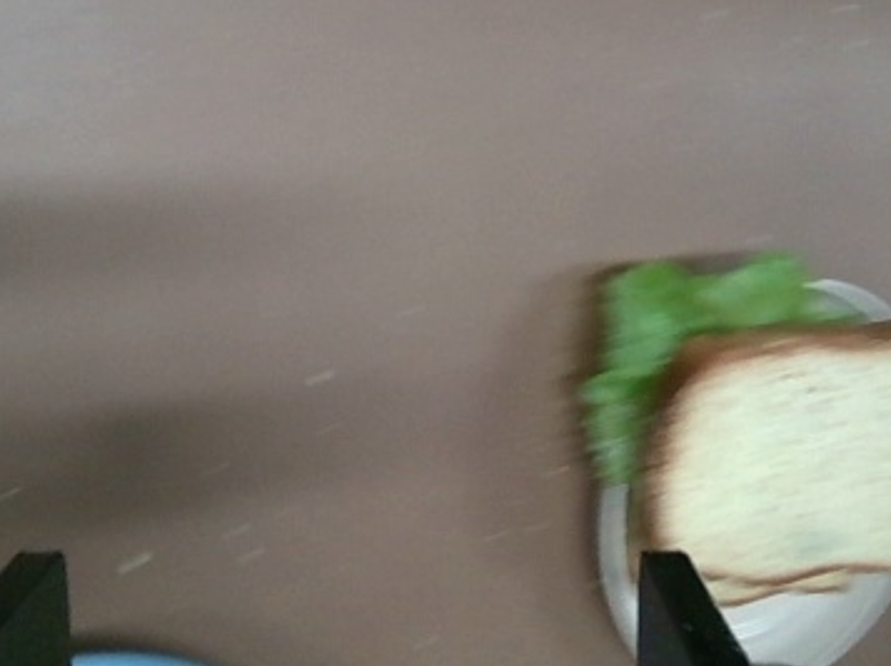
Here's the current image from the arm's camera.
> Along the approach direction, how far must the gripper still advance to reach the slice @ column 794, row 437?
24.1 centimetres from the fingertips.
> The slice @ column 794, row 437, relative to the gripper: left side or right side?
Right for the slice @ column 794, row 437.
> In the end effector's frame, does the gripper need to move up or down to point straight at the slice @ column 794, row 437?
Move the gripper down.
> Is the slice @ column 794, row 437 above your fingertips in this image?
Yes.
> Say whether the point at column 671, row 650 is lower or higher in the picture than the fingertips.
The point at column 671, row 650 is lower in the picture.
